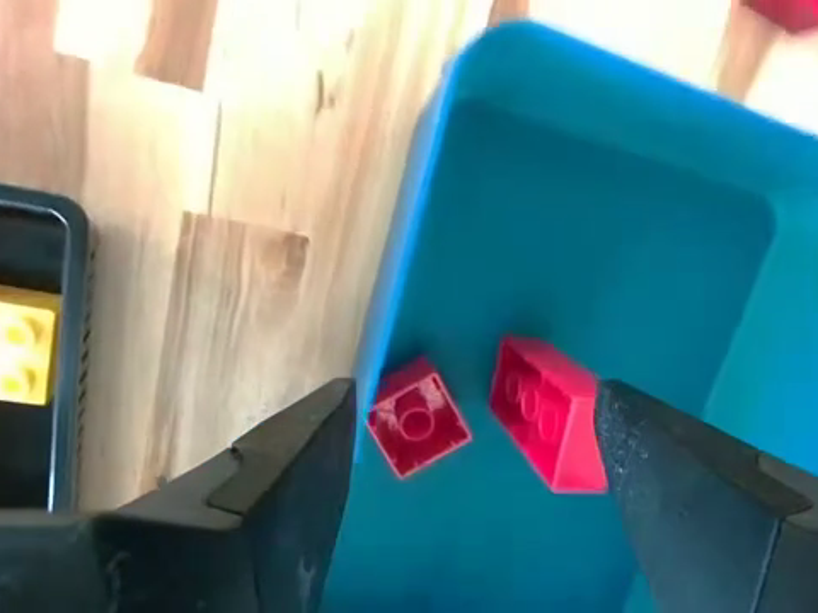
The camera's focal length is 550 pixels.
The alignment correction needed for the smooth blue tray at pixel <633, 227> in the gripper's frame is 0.072 metres right and 0.010 metres up.
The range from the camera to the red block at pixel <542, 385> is 0.186 metres.
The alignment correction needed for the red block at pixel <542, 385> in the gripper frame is 0.026 metres right and 0.031 metres down.
